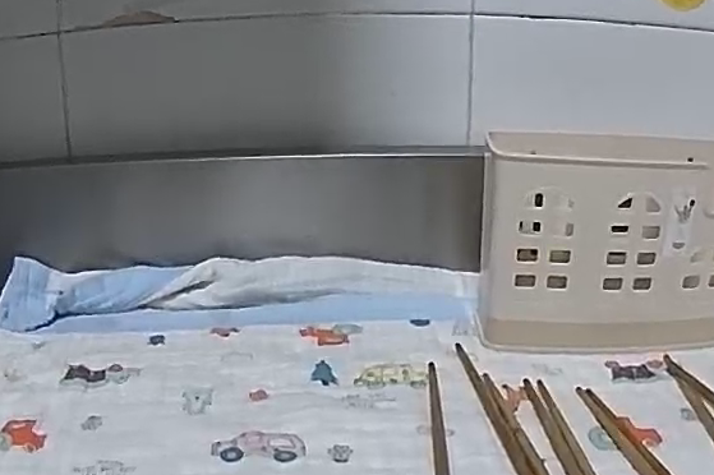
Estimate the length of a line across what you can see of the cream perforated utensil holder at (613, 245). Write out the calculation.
Real size ≈ 15.8 cm
Opposite edges: (612, 350), (620, 135)
Size in pixels = √((620 - 612)² + (350 - 135)²) = 215 px
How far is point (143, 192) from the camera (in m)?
0.605
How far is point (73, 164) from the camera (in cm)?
59.8
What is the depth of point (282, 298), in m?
0.613
